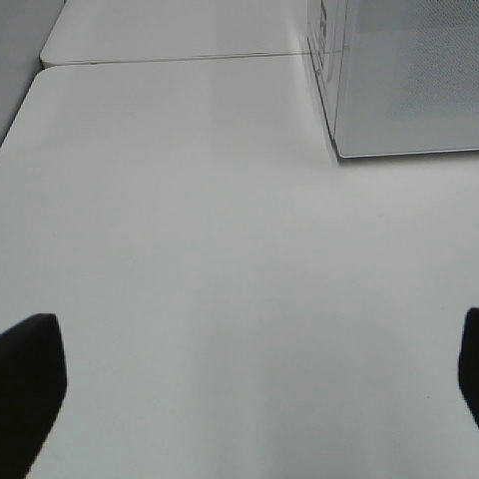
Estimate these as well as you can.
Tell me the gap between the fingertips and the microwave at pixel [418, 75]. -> Approx. 379 mm
